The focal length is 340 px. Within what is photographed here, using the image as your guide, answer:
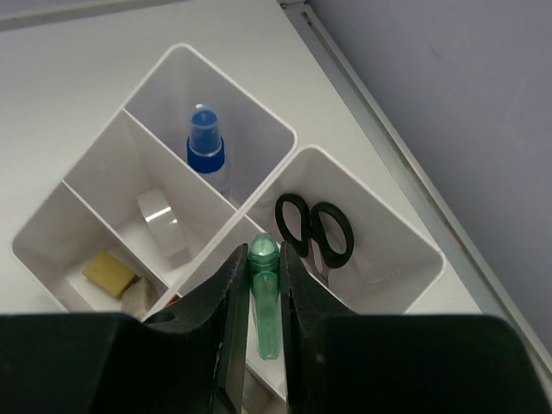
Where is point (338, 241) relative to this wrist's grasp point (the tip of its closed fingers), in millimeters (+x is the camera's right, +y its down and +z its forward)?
(43, 1, 66)

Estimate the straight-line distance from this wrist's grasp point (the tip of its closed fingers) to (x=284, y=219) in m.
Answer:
0.090

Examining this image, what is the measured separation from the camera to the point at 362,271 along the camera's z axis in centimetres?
22.2

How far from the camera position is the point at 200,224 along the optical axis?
0.787 feet

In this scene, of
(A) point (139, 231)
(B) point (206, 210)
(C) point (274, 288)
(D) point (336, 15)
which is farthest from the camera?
(D) point (336, 15)

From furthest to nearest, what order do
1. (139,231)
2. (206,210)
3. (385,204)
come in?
(139,231) > (206,210) > (385,204)

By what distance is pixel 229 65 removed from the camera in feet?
1.220

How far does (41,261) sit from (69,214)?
0.037m

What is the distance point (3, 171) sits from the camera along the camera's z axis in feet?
0.925

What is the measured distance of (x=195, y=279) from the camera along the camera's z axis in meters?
0.182

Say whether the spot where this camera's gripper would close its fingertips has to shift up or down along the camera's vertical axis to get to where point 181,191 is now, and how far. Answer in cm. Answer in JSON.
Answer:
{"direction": "up", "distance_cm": 3.0}

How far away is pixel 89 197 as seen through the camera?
8.41 inches

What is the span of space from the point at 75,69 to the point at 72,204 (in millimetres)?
203

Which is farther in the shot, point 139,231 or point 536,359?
point 536,359

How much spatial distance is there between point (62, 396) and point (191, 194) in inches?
7.16

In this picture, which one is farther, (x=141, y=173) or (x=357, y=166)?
(x=357, y=166)

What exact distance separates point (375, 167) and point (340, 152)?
40 mm

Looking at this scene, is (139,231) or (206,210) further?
(139,231)

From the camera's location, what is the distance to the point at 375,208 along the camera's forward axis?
178mm

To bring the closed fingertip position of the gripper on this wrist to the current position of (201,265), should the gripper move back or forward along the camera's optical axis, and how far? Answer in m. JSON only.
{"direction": "forward", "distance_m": 0.028}

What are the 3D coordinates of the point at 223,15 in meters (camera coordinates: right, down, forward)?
(-0.064, -0.231, 0.402)

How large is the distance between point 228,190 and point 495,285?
0.898 ft

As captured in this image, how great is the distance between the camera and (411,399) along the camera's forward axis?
2.9 centimetres

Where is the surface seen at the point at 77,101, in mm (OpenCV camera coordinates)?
(-191, -103, 321)

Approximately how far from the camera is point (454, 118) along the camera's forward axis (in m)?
0.335

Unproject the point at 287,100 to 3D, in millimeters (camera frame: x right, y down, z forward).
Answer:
(11, -117, 365)

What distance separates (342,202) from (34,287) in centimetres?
23.4
